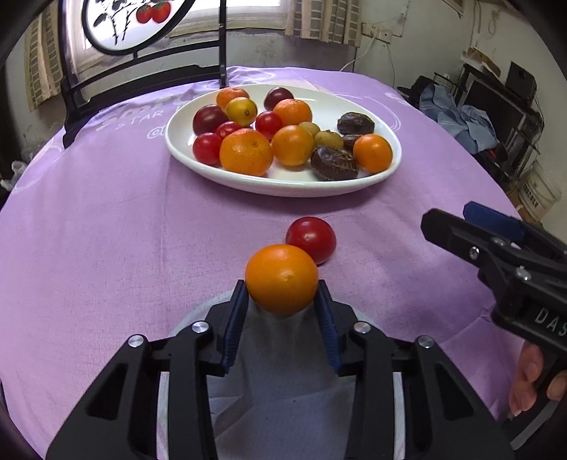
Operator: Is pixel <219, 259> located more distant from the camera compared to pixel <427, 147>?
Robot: no
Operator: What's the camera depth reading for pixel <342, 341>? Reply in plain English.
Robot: Maybe 7.3 cm.
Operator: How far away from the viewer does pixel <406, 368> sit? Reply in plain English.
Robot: Maybe 6.2 cm.
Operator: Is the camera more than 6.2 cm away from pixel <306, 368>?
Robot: yes
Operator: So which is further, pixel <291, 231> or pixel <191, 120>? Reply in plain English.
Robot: It would be pixel <191, 120>.
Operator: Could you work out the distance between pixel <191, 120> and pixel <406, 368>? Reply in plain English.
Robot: The distance is about 28.5 cm.
